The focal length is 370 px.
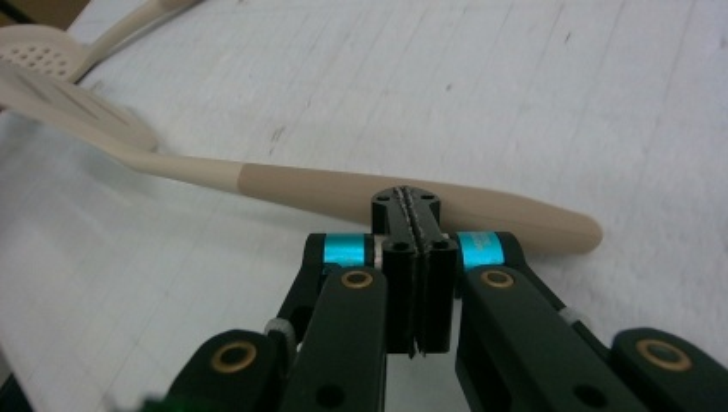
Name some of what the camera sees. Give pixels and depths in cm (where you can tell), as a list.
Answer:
- wooden perforated spoon (33, 47): 35.5 cm
- beige spatula (292, 182)

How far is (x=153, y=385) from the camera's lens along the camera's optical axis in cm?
15.1

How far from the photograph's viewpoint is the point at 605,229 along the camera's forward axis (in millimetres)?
104

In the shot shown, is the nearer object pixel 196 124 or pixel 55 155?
pixel 196 124

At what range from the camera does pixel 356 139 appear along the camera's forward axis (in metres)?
0.158

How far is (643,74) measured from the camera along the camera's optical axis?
117 millimetres

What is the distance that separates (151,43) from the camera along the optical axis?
30.2cm

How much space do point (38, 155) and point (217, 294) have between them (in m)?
0.269

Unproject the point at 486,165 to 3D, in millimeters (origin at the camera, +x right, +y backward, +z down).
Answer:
(42, -127, -14)

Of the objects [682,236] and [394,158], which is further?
[394,158]

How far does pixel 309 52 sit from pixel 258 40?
51 millimetres

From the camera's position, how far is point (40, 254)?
0.771ft

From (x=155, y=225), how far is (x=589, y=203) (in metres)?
0.196

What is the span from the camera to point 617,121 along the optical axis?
11.4 cm

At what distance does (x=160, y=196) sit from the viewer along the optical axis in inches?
8.02

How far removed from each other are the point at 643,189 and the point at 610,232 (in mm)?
15

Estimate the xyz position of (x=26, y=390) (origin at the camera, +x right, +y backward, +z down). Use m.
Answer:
(-0.167, -0.184, 0.092)

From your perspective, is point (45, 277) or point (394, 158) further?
point (45, 277)
